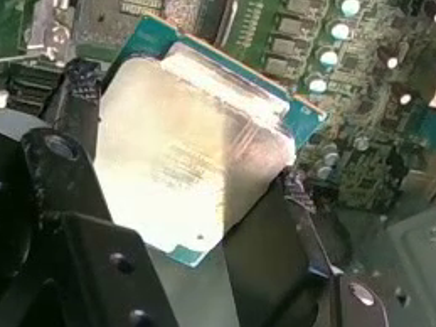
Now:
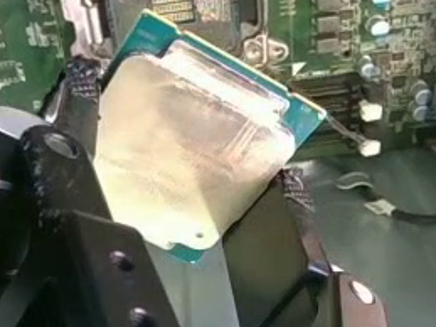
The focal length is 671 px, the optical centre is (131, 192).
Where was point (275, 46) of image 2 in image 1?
hidden
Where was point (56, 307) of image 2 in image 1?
on the gripper
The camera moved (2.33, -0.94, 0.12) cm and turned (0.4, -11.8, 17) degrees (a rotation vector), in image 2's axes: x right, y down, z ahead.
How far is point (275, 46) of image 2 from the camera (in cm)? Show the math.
Match in image 1: hidden, so can't triangulate
Estimated depth ≈ 31.2 cm
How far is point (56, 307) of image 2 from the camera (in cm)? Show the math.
Match in image 1: it moves with the camera, so can't triangulate
Estimated depth ≈ 8.6 cm
